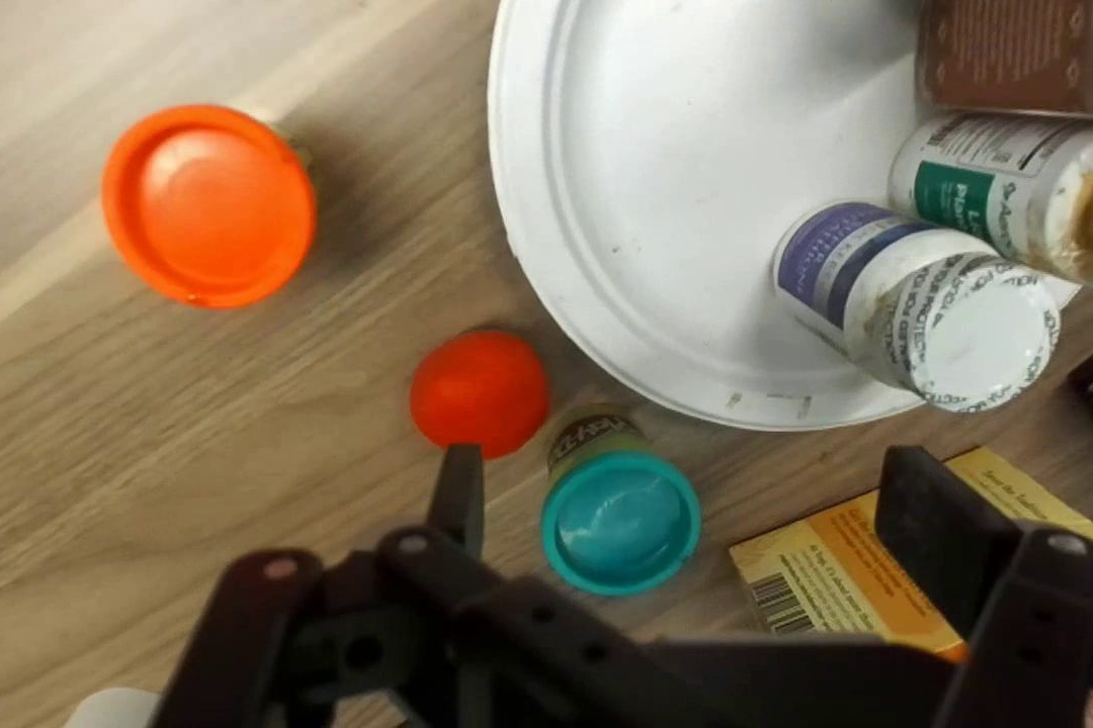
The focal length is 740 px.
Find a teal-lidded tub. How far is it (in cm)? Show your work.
Pixel: (620, 520)
Edges: (550, 564), (661, 457)
Apparent size = √((661 - 550)² + (564 - 457)²) = 154 px
Actual size ≈ 4.9 cm
Distance from the camera = focal length · actual size / apparent size = 740 · 4.9 / 154 = 23.5 cm
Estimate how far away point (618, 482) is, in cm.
22.9
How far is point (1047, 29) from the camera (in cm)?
17.4
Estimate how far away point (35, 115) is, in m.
0.22
